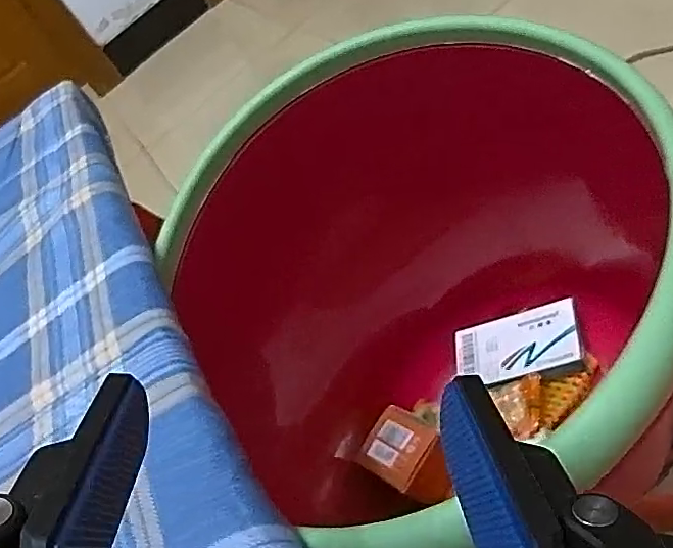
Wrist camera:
From the viewpoint of this photo, the point at (304, 79) is 31 centimeters away.
The z-distance from the camera to the point at (507, 483) is 9 centimeters.
The 3D distance between the point at (399, 199) and the point at (304, 79) comes to 10 centimeters.
The distance from the camera to the point at (103, 58) comes out to 176 centimeters.
The z-distance from the camera to the point at (223, 311) is 33 centimeters.
The estimated distance from the point at (233, 26) to the point at (507, 483) is 181 centimeters.
The 3D distance between the point at (402, 32) and the point at (223, 311) comes to 17 centimeters.
Depth comparison of the point at (402, 32) and the point at (399, 199): the farther is the point at (399, 199).
